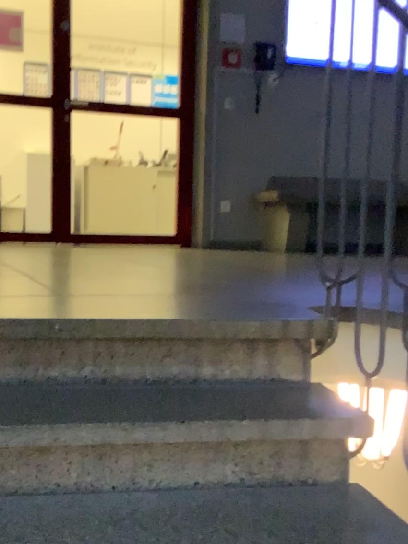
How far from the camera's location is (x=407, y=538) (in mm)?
1460

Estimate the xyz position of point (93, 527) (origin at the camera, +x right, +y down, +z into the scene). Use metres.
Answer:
(-0.21, 0.49, 1.43)

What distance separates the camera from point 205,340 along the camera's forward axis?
6.27 ft

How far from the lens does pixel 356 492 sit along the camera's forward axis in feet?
5.37

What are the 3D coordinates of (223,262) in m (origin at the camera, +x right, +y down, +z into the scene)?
(0.09, -0.04, 3.36)

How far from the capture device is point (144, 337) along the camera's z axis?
6.15 feet

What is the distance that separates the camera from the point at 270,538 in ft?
4.64

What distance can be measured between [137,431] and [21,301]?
64 centimetres

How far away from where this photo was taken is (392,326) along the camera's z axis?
1.95m

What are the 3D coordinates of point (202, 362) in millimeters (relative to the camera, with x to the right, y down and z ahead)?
(-5, 230, 1901)

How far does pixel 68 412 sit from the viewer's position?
1616mm

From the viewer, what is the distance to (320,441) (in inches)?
65.5

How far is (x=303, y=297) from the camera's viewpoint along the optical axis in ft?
7.41
